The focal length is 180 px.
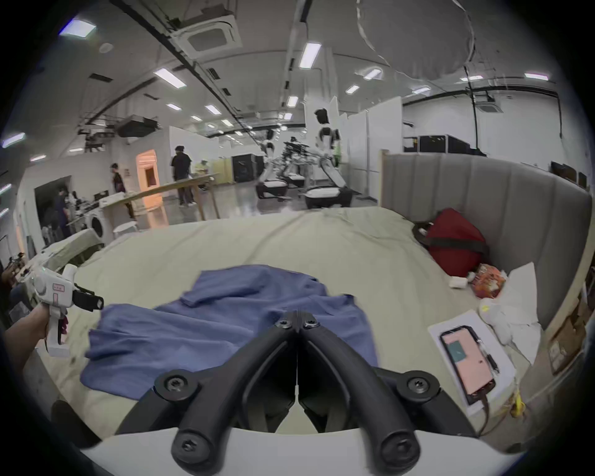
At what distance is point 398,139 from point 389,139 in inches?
9.57

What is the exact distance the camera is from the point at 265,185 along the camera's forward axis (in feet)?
11.845

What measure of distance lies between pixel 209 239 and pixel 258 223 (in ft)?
0.878

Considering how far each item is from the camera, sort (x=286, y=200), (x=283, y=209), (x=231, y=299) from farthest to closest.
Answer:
(x=286, y=200) → (x=283, y=209) → (x=231, y=299)

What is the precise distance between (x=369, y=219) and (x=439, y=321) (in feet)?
2.104

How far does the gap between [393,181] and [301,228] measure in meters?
0.595

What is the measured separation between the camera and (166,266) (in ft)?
1.736

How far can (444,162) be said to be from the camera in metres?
0.481

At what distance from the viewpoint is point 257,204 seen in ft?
11.278

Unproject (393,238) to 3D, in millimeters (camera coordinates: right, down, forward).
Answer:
(377, -1, 626)

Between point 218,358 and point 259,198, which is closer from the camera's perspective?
point 218,358

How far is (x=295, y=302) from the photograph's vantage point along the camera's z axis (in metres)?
0.358

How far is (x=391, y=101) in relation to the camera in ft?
6.065

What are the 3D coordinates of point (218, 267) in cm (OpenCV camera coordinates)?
(-25.1, 9.3, 52.2)

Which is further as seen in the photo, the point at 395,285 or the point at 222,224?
the point at 222,224

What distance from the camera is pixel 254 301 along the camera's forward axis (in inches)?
14.34

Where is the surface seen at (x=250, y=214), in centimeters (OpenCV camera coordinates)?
(-76.8, -38.8, 282.1)

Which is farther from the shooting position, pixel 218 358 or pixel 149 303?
pixel 149 303

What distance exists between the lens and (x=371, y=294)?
1.224 ft

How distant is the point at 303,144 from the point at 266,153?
160.2 cm

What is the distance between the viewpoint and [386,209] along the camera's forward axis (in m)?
0.978

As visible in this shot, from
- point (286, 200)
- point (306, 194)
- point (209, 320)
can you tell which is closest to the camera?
point (209, 320)

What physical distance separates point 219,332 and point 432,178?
0.876 metres
